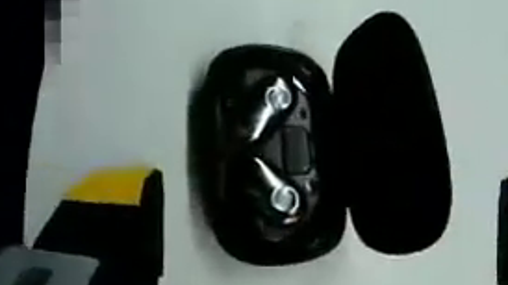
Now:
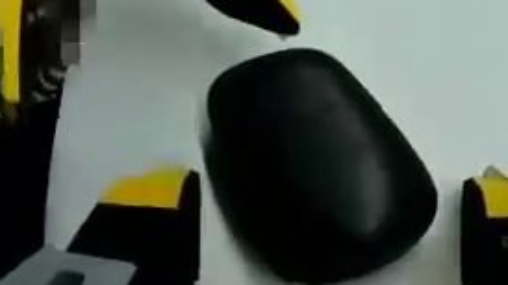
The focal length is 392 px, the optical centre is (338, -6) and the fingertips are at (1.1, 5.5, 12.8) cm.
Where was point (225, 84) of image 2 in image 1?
[223, 60]
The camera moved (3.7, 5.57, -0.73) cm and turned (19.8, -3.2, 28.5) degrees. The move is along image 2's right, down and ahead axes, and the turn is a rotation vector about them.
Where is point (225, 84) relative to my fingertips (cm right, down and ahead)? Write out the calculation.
In image 1: (223, 60)
Lens distortion: small
With the camera's turn undone = (223, 60) rotated by (-19.8, 3.2, -28.5) degrees = (318, 258)
Disparity in y = 258 − 84 = 174 px
Pixels from centre = 258 − (-6) = 264 px
Depth = (focal length × move down − pixels from centre × move ahead) / disparity = (392 × 5.57 − 264 × (-0.73)) / 174 = (2183.44 − (-192.72)) / 174 = 2376.16 / 174 = 13.7 cm
Right of the camera ≈ -4.1 cm
Down from the camera ≈ 3.3 cm
Offset = (right, down, depth) − fingertips = (-4.1, 3.3, 13.7) − (1.1, 5.5, 12.8) = (-5.2, -2.2, 0.9) cm
Between the fingers? no
